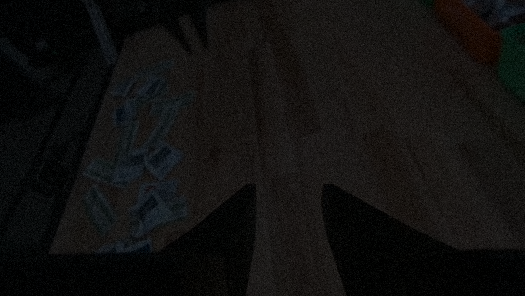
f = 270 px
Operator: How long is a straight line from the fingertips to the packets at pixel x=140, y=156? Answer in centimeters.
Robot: 36.9 cm.
